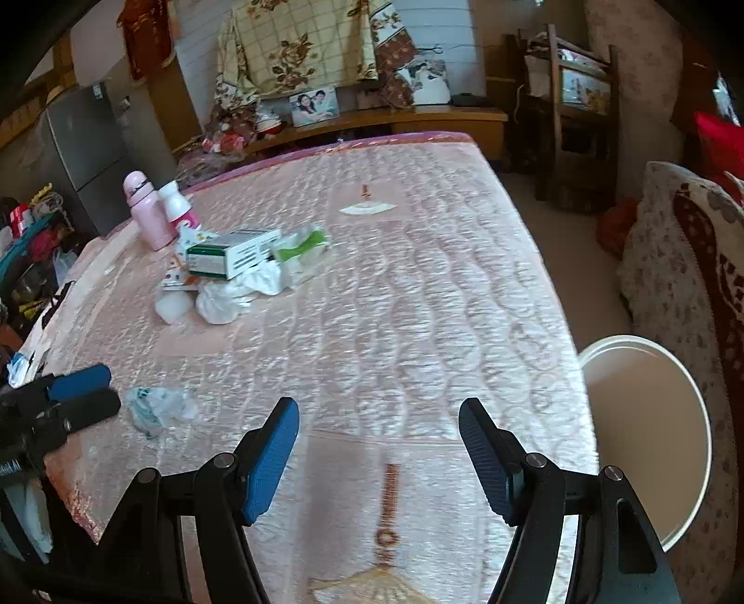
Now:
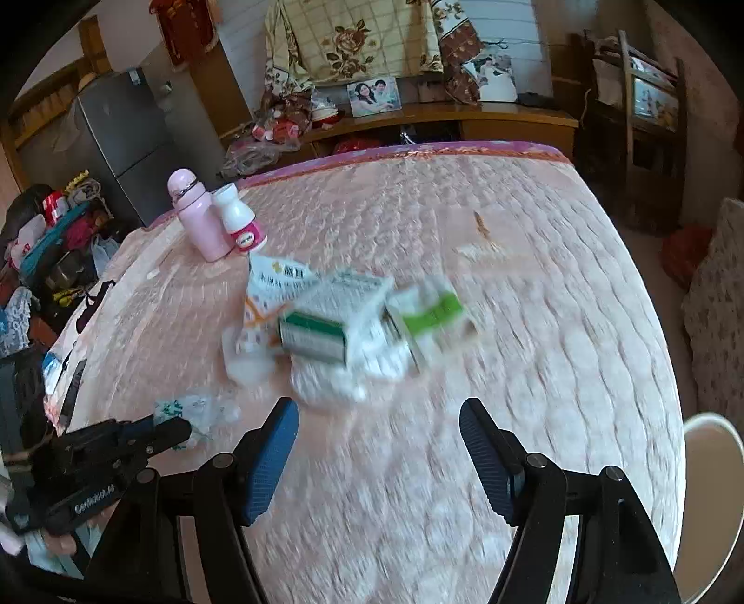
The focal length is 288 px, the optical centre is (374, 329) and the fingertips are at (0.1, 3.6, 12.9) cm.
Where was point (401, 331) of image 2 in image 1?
[277, 260]
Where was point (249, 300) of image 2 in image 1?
[175, 255]
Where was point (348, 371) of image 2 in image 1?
[234, 287]
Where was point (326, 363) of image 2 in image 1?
[217, 282]
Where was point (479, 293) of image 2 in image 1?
[348, 234]
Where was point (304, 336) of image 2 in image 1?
[201, 261]
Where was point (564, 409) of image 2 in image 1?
[408, 301]
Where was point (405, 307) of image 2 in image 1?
[284, 245]
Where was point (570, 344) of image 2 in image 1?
[422, 258]
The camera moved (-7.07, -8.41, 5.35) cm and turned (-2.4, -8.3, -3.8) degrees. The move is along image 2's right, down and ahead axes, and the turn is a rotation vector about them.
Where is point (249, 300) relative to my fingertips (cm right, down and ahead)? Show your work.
Same point in image 1: (175, 255)
Lens distortion: too large to triangulate
Estimated depth ≈ 23.1 cm
Right of the camera ≈ -10.8 cm
Down from the camera ≈ -2.5 cm
Offset = (right, down, depth) − fingertips = (-10.8, -2.5, 23.1) − (0.1, 3.6, 12.9) = (-10.9, -6.1, 10.2) cm
Would closing now pinch that exact spot? no
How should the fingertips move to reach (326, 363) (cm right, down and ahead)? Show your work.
Same point in image 1: (217, 282)
Lens distortion: too large to triangulate
Estimated depth ≈ 19.2 cm
Right of the camera = (x − centre x) × depth / focal length = (326 − 374) × 19.2 / 288 = -3.2 cm
Down from the camera = (y − centre y) × depth / focal length = (363 − 329) × 19.2 / 288 = 2.3 cm
Offset = (right, down, depth) − fingertips = (-3.2, 2.3, 19.2) − (0.1, 3.6, 12.9) = (-3.3, -1.3, 6.3) cm
Would closing now pinch that exact spot? no
